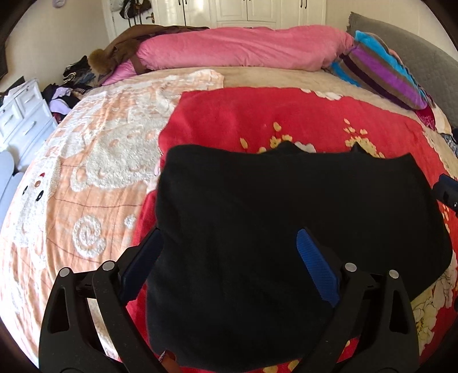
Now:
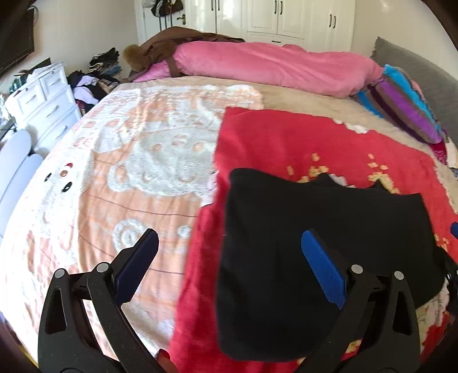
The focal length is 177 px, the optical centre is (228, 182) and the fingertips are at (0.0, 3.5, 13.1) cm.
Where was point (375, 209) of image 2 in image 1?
[353, 176]
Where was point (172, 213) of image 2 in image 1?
[121, 204]
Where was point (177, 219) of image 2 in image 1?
[124, 210]
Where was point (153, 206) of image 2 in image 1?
[105, 200]
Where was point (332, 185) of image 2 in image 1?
[294, 152]
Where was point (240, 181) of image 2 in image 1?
[174, 159]
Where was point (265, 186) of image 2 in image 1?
[204, 161]
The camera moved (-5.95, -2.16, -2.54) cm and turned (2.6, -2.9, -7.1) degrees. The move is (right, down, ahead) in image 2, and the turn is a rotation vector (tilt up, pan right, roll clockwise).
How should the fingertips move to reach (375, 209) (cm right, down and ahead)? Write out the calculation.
Same point in image 1: (353, 176)
Lens distortion: too large to triangulate
Estimated depth ~ 20.5 cm
Right of the camera ~ 23.2 cm
Down from the camera ~ 4.2 cm
Offset = (right, down, depth) - fingertips = (23.2, 4.2, 20.5) - (0.0, 3.5, 13.1) = (23.2, 0.7, 7.4) cm
If I closed now, would that point be between the fingertips? no
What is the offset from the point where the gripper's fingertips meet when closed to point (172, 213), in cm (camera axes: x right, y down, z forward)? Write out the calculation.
Same point in image 1: (121, 204)
Lens distortion: too large to triangulate
Estimated depth ~ 23.6 cm
Right of the camera ~ -7.8 cm
Down from the camera ~ 4.2 cm
Offset = (right, down, depth) - fingertips = (-7.8, 4.2, 23.6) - (0.0, 3.5, 13.1) = (-7.8, 0.7, 10.5) cm
If I closed now, would that point be between the fingertips? no
